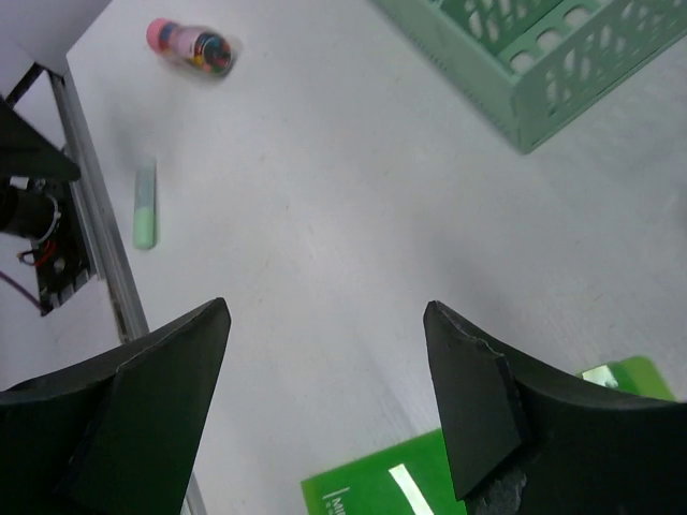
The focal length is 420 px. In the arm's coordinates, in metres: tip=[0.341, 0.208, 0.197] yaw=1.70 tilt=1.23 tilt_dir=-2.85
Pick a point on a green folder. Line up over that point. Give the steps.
Green folder: at (429, 483)
Going straight down, the gripper lands at: (439, 353)
Error right in the image: about -0.011 m
Error up in the image: about -0.086 m
Image right, in the arm's axes = (cos(yaw), sin(yaw)) = (cos(1.70), sin(1.70)) = (-0.129, 0.992)
Image up, in the arm's axes = (-sin(yaw), cos(yaw)) = (-0.992, -0.129)
Move = error right * image right + error up * image up = -0.011 * (-0.129, 0.992) + (-0.086) * (-0.992, -0.129) = (0.087, 0.000) m
New position = tip + move = (0.341, 0.208) + (0.087, 0.000) = (0.428, 0.208) m
Distance to move = sqrt(0.087^2 + 0.000^2) = 0.087 m
Lined up already (within 0.02 m)? 0.087 >= 0.02, so no
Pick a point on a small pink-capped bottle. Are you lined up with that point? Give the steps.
Small pink-capped bottle: at (193, 45)
Going straight down, the gripper lands at: (439, 353)
Error right in the image: about -0.231 m
Error up in the image: about 0.327 m
Image right, in the arm's axes = (cos(yaw), sin(yaw)) = (cos(1.70), sin(1.70)) = (-0.129, 0.992)
Image up, in the arm's axes = (-sin(yaw), cos(yaw)) = (-0.992, -0.129)
Move = error right * image right + error up * image up = -0.231 * (-0.129, 0.992) + 0.327 * (-0.992, -0.129) = (-0.295, -0.271) m
New position = tip + move = (0.341, 0.208) + (-0.295, -0.271) = (0.046, -0.063) m
Distance to move = sqrt((-0.295)^2 + (-0.271)^2) = 0.401 m
Lined up (within 0.02 m)? 0.401 >= 0.02, so no
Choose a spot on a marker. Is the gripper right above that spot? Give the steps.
Marker: at (145, 204)
Going straight down, the gripper lands at: (439, 353)
Error right in the image: about -0.316 m
Error up in the image: about 0.174 m
Image right, in the arm's axes = (cos(yaw), sin(yaw)) = (cos(1.70), sin(1.70)) = (-0.129, 0.992)
Image up, in the arm's axes = (-sin(yaw), cos(yaw)) = (-0.992, -0.129)
Move = error right * image right + error up * image up = -0.316 * (-0.129, 0.992) + 0.174 * (-0.992, -0.129) = (-0.132, -0.336) m
New position = tip + move = (0.341, 0.208) + (-0.132, -0.336) = (0.209, -0.128) m
Distance to move = sqrt((-0.132)^2 + (-0.336)^2) = 0.361 m
Lined up (within 0.02 m)? 0.361 >= 0.02, so no
